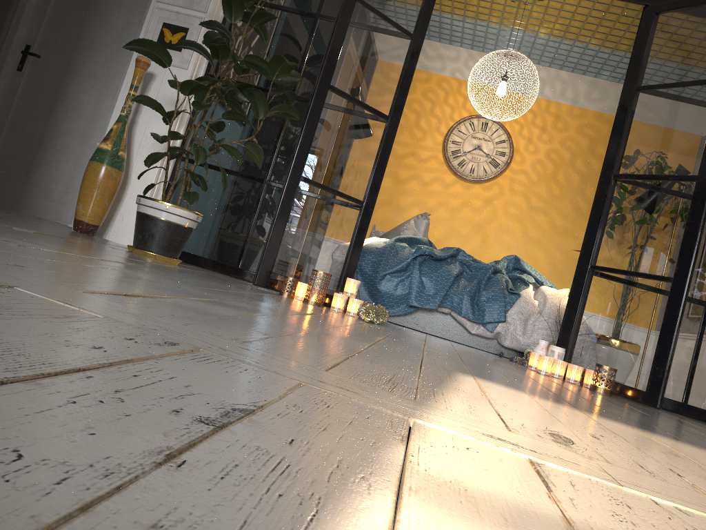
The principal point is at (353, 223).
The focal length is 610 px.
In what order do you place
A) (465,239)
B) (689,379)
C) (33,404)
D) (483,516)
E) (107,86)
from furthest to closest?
(465,239)
(107,86)
(689,379)
(483,516)
(33,404)

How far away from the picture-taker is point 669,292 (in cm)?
312

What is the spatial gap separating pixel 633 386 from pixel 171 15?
3512 mm

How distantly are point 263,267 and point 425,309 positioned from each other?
51.5 inches

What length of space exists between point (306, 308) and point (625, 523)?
2247 mm

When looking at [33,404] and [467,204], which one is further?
[467,204]

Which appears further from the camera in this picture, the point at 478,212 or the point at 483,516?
the point at 478,212

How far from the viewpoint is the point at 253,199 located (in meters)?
3.88

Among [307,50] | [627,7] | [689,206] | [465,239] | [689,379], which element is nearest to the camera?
[689,206]

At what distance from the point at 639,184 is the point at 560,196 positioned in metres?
2.86

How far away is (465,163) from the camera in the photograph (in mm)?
6384

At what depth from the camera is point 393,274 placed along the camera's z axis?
4090 mm

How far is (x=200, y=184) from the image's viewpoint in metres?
3.38

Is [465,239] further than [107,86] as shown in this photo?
Yes

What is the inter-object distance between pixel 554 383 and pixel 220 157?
2.42 m

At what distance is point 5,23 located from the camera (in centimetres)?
441

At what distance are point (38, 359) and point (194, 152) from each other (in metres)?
2.68

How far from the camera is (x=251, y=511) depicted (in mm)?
371

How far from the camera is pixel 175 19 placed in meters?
3.95

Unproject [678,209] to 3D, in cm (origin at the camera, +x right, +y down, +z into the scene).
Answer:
(172, -7, 323)

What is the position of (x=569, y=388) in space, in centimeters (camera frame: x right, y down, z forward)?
(94, 72, 266)

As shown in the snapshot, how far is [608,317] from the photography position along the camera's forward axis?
11.0 feet

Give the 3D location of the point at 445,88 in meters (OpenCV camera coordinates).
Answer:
(1.00, -1.45, 6.57)
